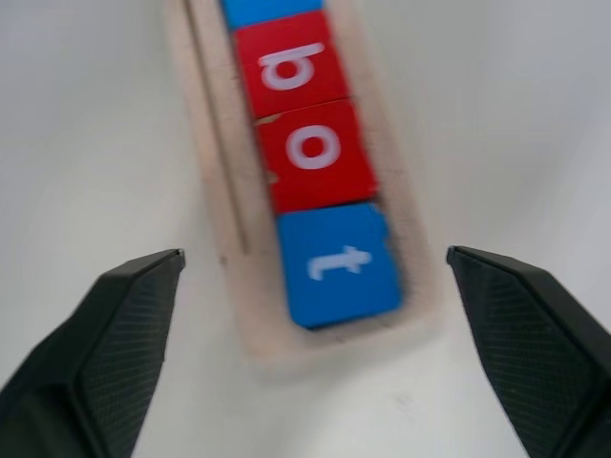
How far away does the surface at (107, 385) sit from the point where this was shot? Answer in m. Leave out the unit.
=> 0.06
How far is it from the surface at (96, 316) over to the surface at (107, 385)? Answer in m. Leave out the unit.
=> 0.01
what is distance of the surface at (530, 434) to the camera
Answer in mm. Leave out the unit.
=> 69
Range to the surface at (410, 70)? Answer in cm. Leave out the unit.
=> 12
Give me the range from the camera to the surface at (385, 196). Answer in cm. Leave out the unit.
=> 11
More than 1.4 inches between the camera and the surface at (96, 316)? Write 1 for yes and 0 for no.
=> 1
